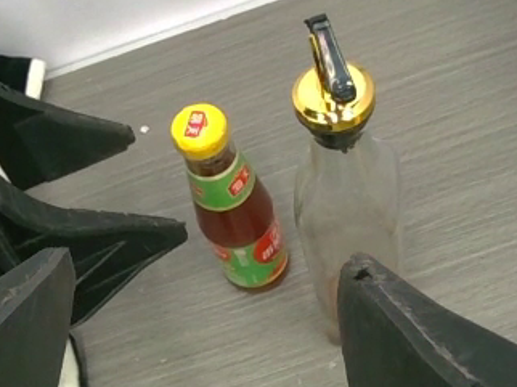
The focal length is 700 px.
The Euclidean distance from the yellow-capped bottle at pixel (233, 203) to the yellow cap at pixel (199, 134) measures 61 mm.
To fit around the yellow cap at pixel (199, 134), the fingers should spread 32 mm.
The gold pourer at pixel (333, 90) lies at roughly 269 mm from the camera.
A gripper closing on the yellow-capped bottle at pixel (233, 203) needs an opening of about 45 mm.
